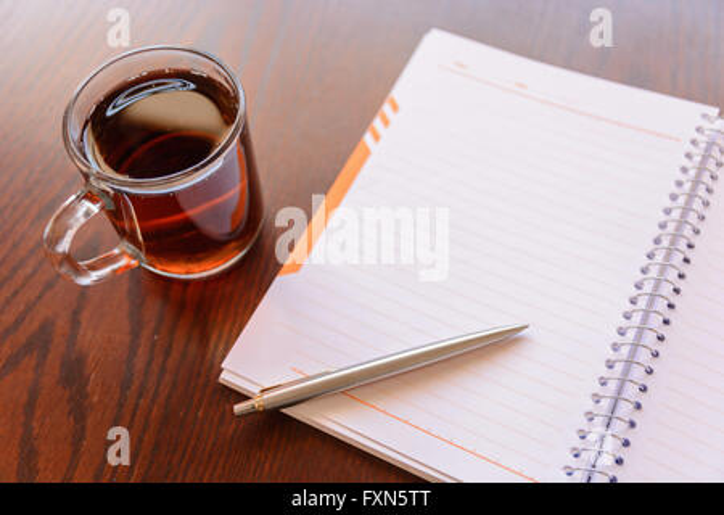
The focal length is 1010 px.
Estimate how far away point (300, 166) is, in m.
0.534
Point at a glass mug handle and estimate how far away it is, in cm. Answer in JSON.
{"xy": [65, 240], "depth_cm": 44.4}
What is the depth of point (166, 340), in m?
0.485
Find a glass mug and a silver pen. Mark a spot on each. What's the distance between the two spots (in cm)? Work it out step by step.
Glass mug: at (160, 168), depth ≈ 45.8 cm
Silver pen: at (369, 369), depth ≈ 46.2 cm
Gap across the image ≈ 13.1 cm
Depth gap = 46.2 − 45.8 = 0.4 cm
Distance = √(gap across the image² + depth gap²) = √(13.1² + 0.4²) = 13.1 cm
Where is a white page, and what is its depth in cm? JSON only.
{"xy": [507, 263], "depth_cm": 49.6}
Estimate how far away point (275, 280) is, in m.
0.497
